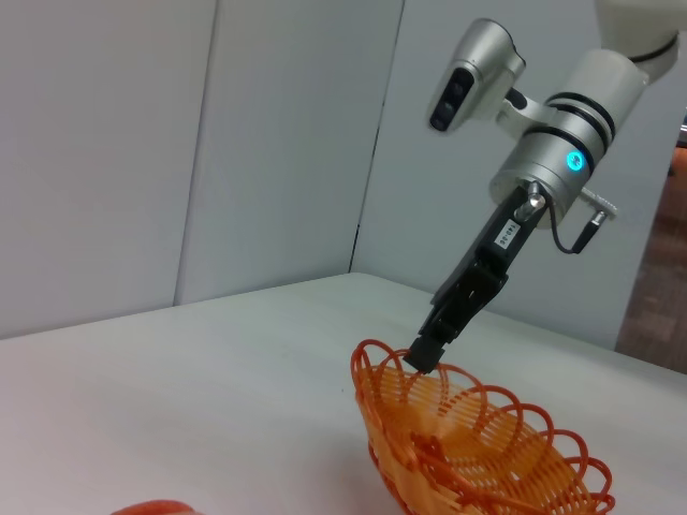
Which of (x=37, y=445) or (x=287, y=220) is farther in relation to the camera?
(x=287, y=220)

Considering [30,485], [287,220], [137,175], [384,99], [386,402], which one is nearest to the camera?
[30,485]

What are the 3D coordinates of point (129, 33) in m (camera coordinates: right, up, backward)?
(-0.167, 0.184, -0.534)

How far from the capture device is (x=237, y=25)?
0.639 metres

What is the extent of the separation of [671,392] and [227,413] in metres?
0.509

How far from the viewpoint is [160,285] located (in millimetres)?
648

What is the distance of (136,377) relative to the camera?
493 mm

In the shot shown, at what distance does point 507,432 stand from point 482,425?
0.051ft

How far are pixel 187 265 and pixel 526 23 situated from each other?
0.530m

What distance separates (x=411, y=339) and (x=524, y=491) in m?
0.351

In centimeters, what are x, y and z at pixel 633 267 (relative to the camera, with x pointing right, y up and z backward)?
(36.9, -0.9, -81.9)

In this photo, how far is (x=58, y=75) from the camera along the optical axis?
49.0 cm

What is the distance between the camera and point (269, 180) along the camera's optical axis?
0.757 metres

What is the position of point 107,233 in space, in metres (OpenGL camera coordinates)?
(-0.199, 0.024, -0.572)

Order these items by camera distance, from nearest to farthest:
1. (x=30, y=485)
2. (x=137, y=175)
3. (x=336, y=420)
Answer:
(x=30, y=485)
(x=336, y=420)
(x=137, y=175)

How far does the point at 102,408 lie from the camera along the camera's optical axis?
0.437m

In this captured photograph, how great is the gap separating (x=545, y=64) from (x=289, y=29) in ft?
1.108

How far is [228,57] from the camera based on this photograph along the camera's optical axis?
641 millimetres

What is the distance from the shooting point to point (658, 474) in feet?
1.644

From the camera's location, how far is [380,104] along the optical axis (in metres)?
0.940

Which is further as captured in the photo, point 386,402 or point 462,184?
point 462,184

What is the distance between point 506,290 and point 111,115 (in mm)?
567

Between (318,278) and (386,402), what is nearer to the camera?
(386,402)
